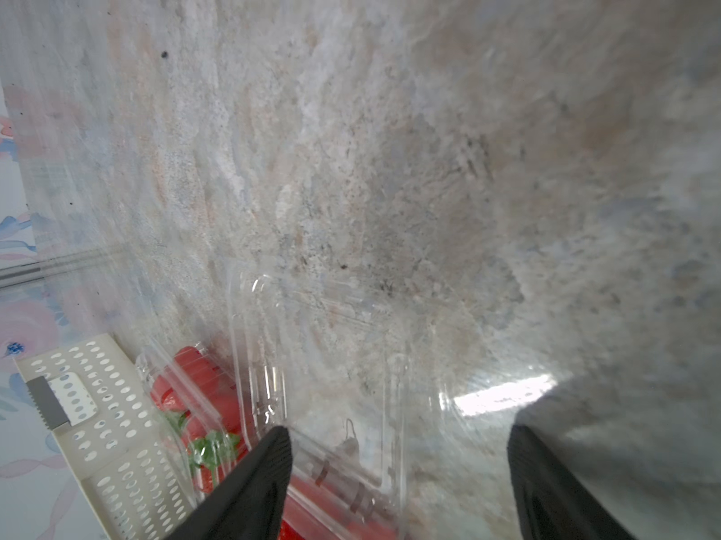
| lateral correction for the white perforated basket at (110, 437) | 30.2cm to the left |
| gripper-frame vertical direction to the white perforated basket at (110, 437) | down |
